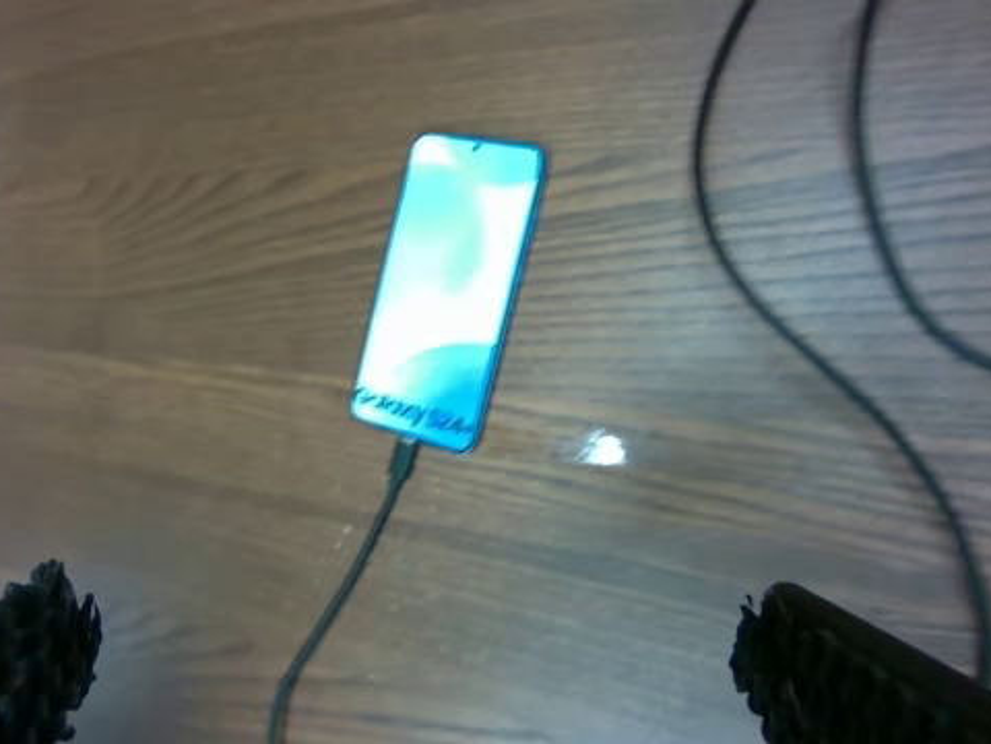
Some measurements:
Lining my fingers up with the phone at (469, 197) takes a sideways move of 1.6 centimeters to the right.
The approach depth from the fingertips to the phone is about 27.5 centimeters.
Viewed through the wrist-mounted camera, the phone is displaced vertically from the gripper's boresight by 0.9 centimeters up.
